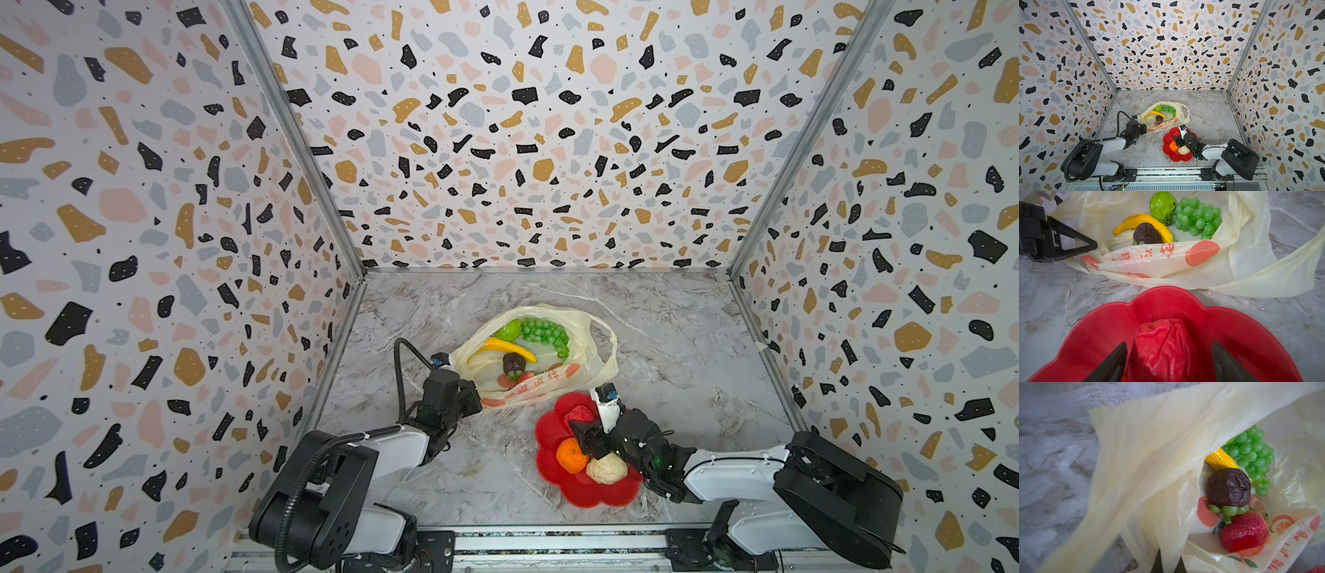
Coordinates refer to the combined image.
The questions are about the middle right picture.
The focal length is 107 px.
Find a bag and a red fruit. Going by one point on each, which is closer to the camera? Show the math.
Bag: at (1242, 240), depth ≈ 13.7 cm
Red fruit: at (1161, 336), depth ≈ 8.9 cm
Depths: 8.9 < 13.7
Closer: red fruit
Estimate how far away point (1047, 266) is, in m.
0.29
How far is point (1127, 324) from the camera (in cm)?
13.6
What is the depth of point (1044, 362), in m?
0.16
